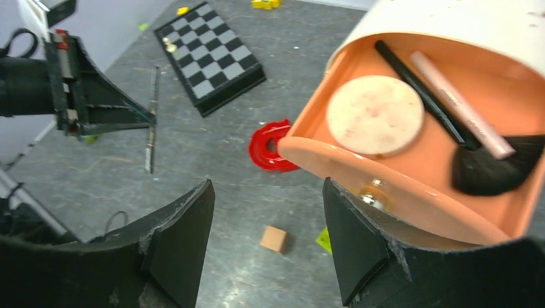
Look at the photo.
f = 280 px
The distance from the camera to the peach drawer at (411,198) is 190 millimeters.
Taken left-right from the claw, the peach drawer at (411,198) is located 98 millimeters to the right.
